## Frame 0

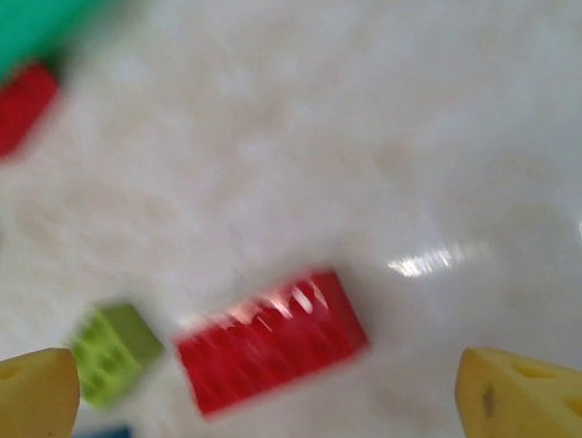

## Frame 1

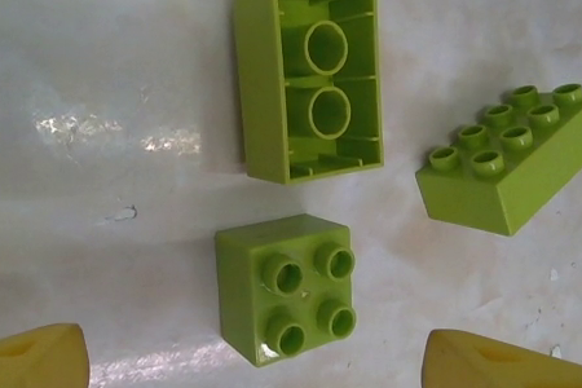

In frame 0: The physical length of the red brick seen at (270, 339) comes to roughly 6.4 centimeters.
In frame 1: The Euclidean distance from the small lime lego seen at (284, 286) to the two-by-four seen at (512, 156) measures 8.7 centimeters.
